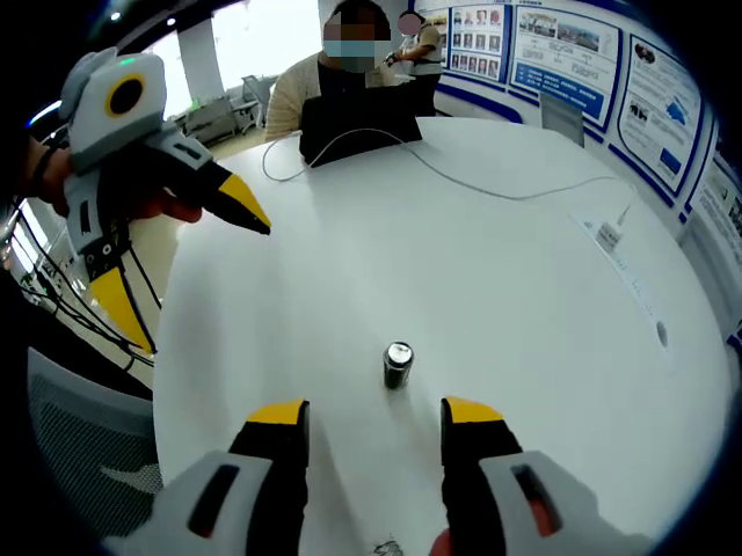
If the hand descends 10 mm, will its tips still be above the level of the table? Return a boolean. True
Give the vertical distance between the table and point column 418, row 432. About 0 mm
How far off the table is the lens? About 170 mm
